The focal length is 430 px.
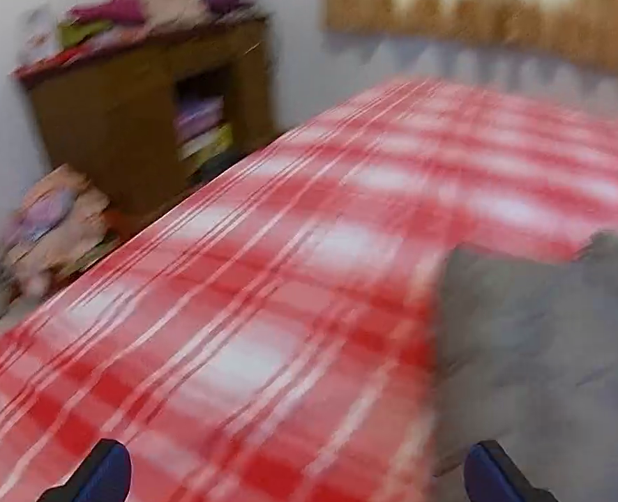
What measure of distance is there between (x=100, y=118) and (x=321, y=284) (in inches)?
54.68

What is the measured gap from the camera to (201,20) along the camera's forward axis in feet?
5.612

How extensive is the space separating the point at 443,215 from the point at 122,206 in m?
1.429

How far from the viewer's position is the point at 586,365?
0.752ft

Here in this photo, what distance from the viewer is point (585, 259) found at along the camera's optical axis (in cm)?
34.6

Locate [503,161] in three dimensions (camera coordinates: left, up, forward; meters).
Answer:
(-0.302, 0.149, 0.615)

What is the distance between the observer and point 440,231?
0.429m

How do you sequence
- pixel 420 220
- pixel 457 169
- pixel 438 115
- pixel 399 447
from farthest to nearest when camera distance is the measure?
pixel 438 115
pixel 457 169
pixel 420 220
pixel 399 447

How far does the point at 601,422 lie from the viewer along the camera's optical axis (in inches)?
7.68

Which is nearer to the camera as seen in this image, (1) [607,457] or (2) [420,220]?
(1) [607,457]

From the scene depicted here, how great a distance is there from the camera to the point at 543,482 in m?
0.165

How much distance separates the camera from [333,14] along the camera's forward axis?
1945 mm

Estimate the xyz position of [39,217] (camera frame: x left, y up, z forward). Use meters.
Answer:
(1.000, 0.161, 1.382)

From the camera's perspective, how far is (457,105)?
923 mm

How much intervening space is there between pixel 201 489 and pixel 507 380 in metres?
0.185

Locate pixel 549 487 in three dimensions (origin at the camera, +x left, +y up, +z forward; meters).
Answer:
(-0.120, -0.110, 0.163)

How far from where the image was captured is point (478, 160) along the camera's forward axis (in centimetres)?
61.7

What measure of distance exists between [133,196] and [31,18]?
3.019 feet

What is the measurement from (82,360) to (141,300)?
0.258ft

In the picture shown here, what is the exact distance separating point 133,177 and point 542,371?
5.213ft

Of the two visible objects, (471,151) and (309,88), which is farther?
(309,88)

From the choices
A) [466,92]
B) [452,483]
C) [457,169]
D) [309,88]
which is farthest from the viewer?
[309,88]

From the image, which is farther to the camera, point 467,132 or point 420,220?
point 467,132
